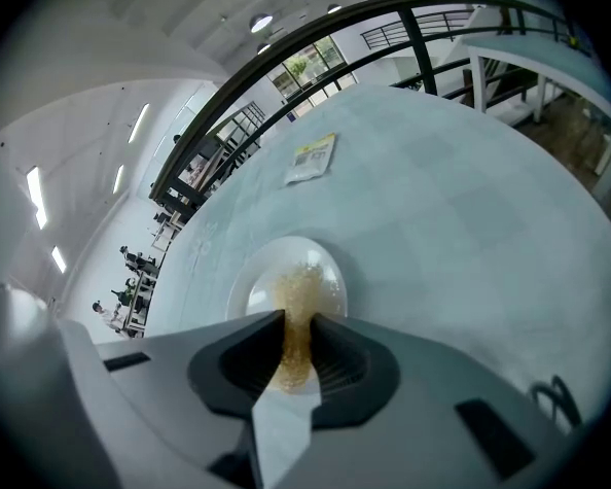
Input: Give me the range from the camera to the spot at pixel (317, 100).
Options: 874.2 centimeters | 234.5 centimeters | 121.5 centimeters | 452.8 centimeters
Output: 452.8 centimeters
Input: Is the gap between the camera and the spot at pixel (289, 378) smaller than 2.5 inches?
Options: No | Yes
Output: No
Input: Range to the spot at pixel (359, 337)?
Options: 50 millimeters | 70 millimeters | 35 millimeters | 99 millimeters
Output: 70 millimeters
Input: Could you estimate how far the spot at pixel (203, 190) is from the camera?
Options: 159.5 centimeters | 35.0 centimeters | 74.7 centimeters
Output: 74.7 centimeters
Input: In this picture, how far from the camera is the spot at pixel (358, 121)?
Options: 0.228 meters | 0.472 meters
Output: 0.228 meters
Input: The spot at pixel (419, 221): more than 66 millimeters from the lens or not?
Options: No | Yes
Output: Yes
